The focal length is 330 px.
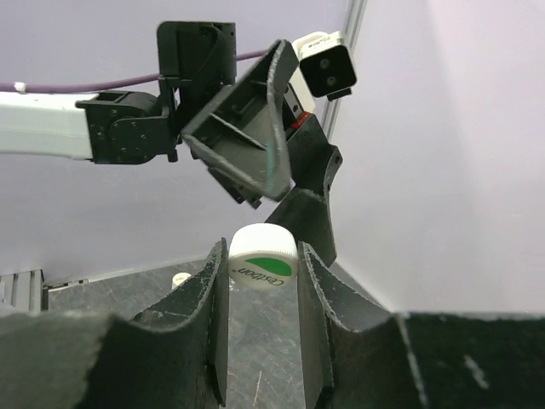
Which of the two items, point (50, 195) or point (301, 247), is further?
point (50, 195)

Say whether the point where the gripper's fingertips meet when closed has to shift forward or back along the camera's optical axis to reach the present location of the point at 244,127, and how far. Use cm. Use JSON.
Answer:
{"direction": "forward", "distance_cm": 8.0}

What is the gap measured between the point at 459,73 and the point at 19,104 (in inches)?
27.83

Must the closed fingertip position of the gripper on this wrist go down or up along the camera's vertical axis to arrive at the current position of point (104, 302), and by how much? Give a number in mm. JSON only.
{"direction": "down", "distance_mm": 183}

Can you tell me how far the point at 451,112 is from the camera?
663mm

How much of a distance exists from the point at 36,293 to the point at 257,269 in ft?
2.444

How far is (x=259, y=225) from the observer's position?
0.440ft

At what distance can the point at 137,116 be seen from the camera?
299 millimetres

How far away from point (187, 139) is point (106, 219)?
0.643 metres

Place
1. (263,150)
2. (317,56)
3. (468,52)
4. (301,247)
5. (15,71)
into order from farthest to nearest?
(468,52) > (15,71) > (317,56) > (263,150) > (301,247)

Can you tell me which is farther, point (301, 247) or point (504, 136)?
point (504, 136)

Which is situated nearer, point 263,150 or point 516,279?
point 263,150

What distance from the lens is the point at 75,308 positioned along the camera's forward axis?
2.201 feet

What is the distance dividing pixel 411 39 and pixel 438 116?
18.4 cm

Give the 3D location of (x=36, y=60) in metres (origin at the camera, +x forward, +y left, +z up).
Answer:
(0.573, 0.409, 0.253)

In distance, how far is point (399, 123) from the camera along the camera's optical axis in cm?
76.8

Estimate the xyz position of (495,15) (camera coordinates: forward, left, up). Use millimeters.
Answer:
(581, -395, 334)

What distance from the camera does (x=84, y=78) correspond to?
0.620m

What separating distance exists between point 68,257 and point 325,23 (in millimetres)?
833

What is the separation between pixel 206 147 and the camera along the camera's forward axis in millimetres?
219

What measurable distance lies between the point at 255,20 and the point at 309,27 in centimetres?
14.7

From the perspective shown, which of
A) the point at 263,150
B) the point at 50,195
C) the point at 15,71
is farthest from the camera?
the point at 50,195

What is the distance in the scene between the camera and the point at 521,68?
55.7cm

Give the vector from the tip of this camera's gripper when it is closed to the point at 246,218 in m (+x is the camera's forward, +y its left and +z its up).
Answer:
(0.836, 0.071, -0.018)

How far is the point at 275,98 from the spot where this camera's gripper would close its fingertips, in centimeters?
10.7

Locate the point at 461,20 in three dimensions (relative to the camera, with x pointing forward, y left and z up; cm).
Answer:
(62.9, -36.3, 35.4)

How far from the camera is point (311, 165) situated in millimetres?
322
